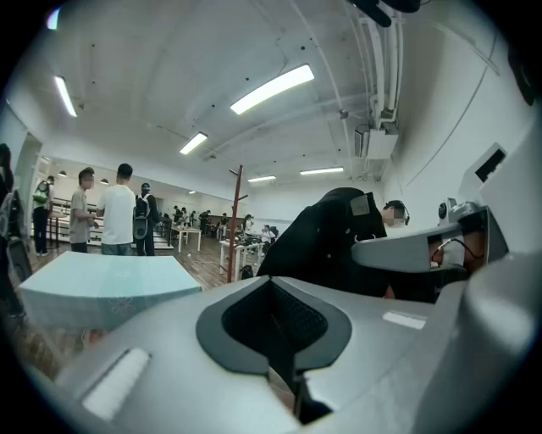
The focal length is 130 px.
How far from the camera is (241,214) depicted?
6258mm

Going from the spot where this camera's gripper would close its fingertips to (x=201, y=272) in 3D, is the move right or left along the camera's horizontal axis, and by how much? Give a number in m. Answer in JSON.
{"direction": "left", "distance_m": 1.510}

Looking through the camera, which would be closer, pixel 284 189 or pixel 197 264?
pixel 197 264

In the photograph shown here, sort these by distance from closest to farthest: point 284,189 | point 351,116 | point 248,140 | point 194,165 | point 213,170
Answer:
point 351,116, point 248,140, point 194,165, point 213,170, point 284,189

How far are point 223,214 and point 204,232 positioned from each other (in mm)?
1373

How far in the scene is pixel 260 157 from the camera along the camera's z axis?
154.88 inches

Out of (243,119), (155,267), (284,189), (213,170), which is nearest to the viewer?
(155,267)

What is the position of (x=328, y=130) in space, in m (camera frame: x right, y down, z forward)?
(1.274, -1.841, 2.381)

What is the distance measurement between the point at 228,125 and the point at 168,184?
253.4 centimetres

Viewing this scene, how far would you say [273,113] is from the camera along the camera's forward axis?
89.01 inches

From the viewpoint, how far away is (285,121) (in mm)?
2420

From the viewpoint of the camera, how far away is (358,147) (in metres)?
2.07

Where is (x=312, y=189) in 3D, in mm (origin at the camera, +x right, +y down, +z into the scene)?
(1631, -928, 4704)

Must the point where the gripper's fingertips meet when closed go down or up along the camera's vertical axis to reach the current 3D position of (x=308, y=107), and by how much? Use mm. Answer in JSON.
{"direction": "up", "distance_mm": 2041}

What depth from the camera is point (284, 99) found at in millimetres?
1909

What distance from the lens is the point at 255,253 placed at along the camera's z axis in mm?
4794

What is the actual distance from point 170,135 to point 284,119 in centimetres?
323.0

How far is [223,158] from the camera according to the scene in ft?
13.54

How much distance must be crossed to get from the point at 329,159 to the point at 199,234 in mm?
4912

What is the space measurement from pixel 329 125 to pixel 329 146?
69.2cm

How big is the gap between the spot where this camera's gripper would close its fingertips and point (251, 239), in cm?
279.6

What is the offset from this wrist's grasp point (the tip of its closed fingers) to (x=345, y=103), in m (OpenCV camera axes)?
(1.273, -1.915, 1.463)

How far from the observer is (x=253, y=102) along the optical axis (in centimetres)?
136.4

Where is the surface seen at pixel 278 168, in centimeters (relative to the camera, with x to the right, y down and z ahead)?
(29.0, -165.8, 450.2)

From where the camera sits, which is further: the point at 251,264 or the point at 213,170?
the point at 213,170

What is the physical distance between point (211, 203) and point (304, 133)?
17.373ft

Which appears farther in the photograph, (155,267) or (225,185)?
(225,185)
